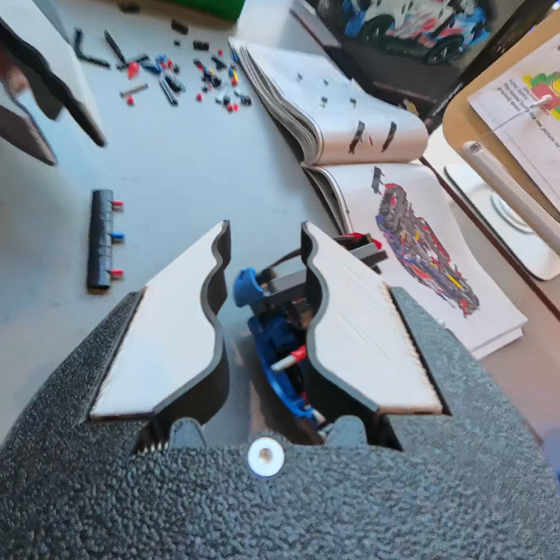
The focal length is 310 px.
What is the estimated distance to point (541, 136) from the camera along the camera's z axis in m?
0.38

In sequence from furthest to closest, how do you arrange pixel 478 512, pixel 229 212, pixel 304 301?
pixel 229 212 > pixel 304 301 > pixel 478 512

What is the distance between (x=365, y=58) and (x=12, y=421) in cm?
70.9

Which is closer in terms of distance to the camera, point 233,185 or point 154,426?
point 154,426

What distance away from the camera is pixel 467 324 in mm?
346

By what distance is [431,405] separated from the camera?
6.7cm

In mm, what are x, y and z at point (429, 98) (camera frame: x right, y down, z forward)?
(242, -298, 495)

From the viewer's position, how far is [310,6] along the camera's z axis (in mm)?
641

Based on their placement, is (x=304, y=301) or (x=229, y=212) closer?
(x=304, y=301)

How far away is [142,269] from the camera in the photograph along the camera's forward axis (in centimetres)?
23.4

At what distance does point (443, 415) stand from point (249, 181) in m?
0.30

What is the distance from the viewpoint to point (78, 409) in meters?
0.06

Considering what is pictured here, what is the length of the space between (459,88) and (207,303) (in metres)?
0.57

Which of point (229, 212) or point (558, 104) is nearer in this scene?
point (229, 212)

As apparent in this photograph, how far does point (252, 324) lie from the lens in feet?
0.69

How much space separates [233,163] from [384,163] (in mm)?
208

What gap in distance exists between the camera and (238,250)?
277 mm

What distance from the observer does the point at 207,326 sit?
82mm

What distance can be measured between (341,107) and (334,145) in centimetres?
9.0

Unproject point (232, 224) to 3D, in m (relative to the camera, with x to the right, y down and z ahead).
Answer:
(-0.045, -0.054, 0.288)

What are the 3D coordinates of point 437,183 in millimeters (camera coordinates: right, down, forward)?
(213, -133, 424)

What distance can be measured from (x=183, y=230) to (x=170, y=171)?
0.228ft

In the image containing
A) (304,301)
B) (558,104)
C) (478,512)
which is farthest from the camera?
(558,104)
